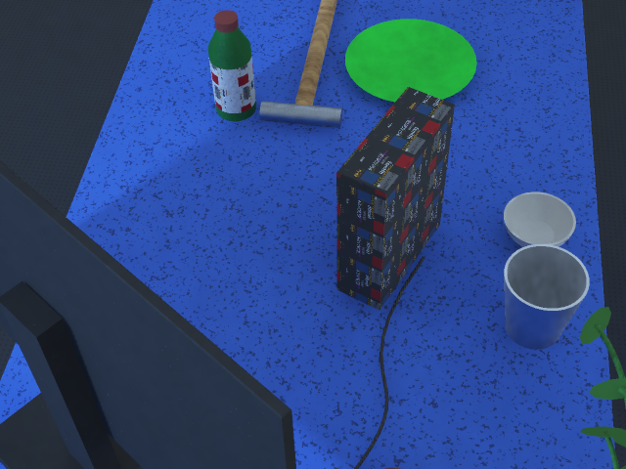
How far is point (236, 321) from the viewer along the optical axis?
3.578 ft

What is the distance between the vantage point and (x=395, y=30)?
140.8 cm

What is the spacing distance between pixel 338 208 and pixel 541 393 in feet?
0.972

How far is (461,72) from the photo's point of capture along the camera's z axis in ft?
4.407

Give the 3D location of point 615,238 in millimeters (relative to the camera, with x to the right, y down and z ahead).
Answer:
(684, 10, 2141)

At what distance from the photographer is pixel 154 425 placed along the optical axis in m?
0.751

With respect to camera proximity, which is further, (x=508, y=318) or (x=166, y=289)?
(x=166, y=289)

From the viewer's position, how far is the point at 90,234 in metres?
1.180

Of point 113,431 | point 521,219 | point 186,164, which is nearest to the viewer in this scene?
point 113,431

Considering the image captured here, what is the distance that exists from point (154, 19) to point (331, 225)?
50.0cm

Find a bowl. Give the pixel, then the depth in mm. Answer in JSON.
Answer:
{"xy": [539, 219], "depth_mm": 1173}

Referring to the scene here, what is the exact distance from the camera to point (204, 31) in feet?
4.707

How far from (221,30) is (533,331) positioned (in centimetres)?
54.0

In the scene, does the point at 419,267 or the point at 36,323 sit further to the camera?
the point at 419,267

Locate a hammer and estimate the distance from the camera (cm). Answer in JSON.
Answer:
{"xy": [309, 82], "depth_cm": 131.7}

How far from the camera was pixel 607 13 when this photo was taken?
2667mm

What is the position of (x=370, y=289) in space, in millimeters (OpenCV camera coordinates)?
(65, 63, 1076)

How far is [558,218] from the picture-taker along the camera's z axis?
116.1 cm

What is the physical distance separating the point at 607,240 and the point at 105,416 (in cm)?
153.6
